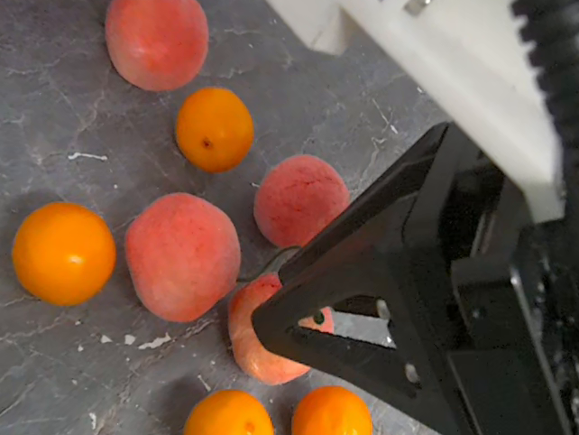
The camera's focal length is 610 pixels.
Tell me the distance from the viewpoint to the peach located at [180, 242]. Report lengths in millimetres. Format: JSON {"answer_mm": 212}
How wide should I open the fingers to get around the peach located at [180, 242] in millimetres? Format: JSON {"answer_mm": 41}
